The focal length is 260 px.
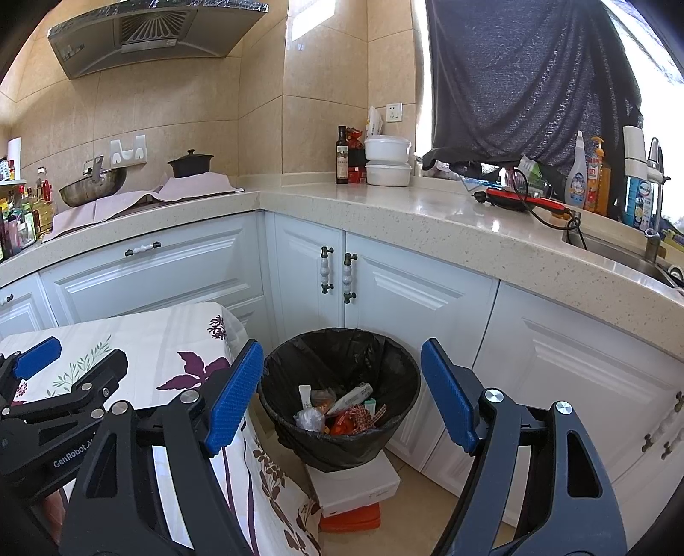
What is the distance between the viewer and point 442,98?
0.864 m

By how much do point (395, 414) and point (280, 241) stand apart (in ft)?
1.980

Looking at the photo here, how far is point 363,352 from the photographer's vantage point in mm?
531

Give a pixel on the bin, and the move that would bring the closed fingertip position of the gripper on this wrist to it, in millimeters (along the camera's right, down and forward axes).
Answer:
(340,395), offset (-7, 216, 389)

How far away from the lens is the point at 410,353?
46.4 centimetres

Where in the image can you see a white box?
(355, 485)

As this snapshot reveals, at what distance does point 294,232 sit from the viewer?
730 millimetres

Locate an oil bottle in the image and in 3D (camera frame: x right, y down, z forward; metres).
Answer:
[342,156], at (-0.003, -0.454, 0.933)

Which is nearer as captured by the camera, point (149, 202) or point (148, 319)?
point (148, 319)

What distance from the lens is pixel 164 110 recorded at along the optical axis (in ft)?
2.793

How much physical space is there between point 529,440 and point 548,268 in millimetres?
277

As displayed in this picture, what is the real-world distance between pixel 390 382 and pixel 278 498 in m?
0.304

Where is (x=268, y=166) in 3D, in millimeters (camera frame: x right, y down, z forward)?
(-300, -441, 967)

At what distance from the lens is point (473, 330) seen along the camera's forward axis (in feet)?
1.292

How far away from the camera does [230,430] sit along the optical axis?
0.245 feet

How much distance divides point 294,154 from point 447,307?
791 millimetres

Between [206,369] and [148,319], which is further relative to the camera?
[148,319]

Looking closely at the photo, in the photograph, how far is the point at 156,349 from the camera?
1.108 ft

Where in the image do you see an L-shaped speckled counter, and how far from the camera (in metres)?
(428, 213), 0.394 metres

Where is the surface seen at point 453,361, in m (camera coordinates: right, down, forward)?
(0.203, 0.157, 0.438)

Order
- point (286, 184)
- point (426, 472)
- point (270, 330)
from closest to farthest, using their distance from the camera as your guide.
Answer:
point (426, 472), point (286, 184), point (270, 330)
